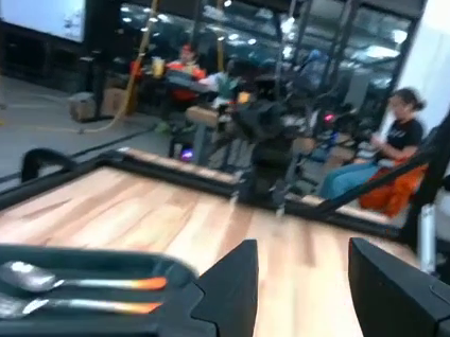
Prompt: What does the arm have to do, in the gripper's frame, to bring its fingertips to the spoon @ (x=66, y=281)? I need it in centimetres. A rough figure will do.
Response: left by 25cm / down by 17cm / forward by 24cm

